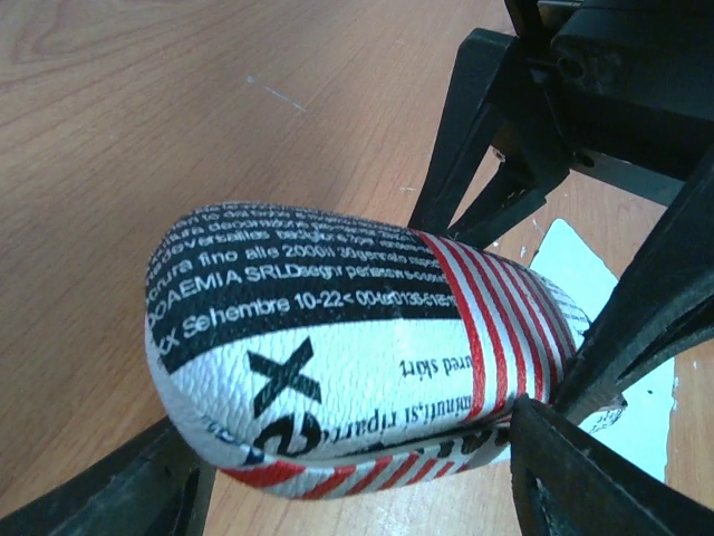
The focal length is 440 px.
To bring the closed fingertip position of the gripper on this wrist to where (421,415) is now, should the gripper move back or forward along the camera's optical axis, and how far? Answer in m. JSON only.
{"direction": "back", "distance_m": 0.023}

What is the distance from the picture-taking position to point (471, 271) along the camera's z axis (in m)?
0.09

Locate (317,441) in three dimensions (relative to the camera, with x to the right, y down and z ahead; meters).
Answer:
(-0.005, 0.024, 0.062)

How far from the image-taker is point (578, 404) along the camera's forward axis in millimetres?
92

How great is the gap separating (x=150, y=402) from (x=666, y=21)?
16.6 centimetres

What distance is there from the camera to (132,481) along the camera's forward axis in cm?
6.5

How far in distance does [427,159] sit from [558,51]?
0.15 m

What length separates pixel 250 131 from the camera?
205 mm

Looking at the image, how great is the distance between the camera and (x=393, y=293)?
75 mm

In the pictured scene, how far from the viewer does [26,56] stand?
0.539ft

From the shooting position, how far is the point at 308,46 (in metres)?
0.26

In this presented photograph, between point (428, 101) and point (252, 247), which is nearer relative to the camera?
point (252, 247)

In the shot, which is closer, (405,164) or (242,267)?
(242,267)

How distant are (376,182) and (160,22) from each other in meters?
0.13

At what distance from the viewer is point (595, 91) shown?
4.73 inches

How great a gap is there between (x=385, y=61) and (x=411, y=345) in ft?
0.87

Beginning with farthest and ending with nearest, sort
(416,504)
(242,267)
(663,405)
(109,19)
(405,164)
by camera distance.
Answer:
(663,405), (405,164), (109,19), (416,504), (242,267)

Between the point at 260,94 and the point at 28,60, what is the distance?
0.10m

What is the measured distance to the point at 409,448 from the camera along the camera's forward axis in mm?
73

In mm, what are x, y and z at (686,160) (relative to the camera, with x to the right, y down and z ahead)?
(91, -30, 118)

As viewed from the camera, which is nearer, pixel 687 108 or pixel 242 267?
pixel 242 267

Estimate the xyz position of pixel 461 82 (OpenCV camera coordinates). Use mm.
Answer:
(31, -53, 123)

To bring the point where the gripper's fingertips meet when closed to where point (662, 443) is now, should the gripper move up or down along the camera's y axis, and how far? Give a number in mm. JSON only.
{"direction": "down", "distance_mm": 71}

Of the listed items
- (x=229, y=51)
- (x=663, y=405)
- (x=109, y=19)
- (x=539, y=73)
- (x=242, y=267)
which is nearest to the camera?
(x=242, y=267)

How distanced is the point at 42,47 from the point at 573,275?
31.2cm

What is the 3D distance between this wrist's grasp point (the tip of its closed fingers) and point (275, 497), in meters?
0.07

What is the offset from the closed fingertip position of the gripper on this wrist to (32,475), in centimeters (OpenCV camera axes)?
(-8.6, 2.0, 2.0)
